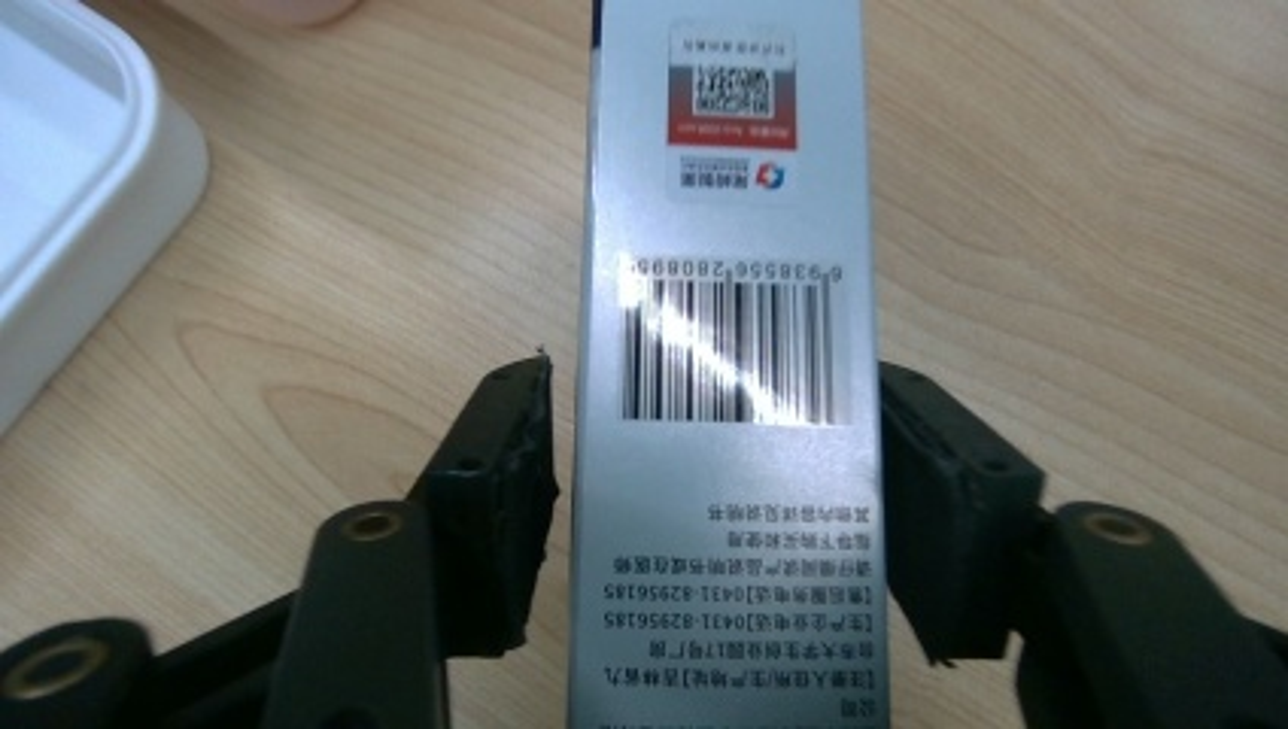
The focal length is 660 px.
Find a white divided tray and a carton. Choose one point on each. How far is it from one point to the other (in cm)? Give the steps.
White divided tray: at (77, 195), depth: about 14.1 cm
Carton: at (730, 195), depth: about 8.3 cm
Gap across the image: about 13.3 cm
Depth gap = 14.1 - 8.3 = 5.8 cm
Distance = sqrt(gap across the image^2 + depth gap^2) = sqrt(13.3^2 + 5.8^2) = 14.5 cm
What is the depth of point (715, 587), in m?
0.07
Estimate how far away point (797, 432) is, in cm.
7.6
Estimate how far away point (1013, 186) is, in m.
0.17
